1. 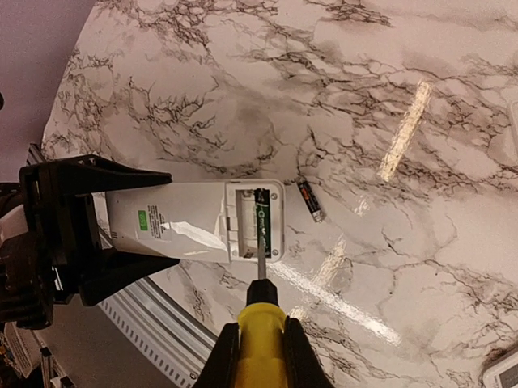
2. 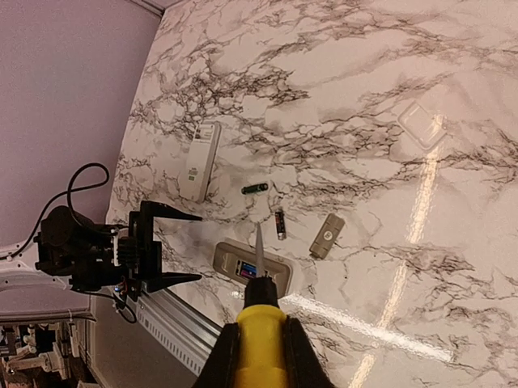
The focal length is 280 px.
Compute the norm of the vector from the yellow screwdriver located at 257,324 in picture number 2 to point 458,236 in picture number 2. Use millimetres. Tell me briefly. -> About 272 mm.
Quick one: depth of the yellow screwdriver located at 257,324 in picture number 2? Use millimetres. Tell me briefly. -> Around 86 mm.
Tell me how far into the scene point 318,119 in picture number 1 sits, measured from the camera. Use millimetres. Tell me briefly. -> 246 mm or so.
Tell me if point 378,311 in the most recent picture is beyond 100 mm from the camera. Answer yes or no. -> Yes.
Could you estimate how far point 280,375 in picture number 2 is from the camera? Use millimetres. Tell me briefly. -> It's 68 mm away.
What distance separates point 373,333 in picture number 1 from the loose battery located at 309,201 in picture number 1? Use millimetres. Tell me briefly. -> My estimate is 143 mm.
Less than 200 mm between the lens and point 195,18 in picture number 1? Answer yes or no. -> No.
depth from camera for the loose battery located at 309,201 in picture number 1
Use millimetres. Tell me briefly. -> 244 mm.
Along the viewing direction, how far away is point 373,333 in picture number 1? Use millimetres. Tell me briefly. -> That's 226 mm.
